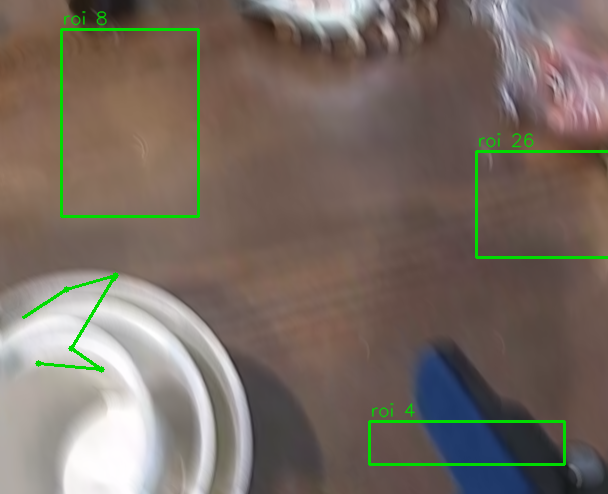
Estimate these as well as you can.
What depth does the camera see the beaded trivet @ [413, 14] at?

38.5 cm, roughly.

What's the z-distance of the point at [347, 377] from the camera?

25.4 cm.

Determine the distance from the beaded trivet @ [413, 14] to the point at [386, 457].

About 31.5 cm.

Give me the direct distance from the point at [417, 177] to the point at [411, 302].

Straight line: 8.3 cm.

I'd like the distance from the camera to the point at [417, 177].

Around 31.8 cm.

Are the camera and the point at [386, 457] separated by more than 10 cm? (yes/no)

yes

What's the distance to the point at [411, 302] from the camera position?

The point at [411, 302] sits about 27.4 cm away.

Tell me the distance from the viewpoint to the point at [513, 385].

Roughly 24.7 cm from the viewpoint.

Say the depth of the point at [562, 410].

Maybe 23.8 cm.

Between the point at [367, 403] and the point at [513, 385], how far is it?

Around 7.3 cm.

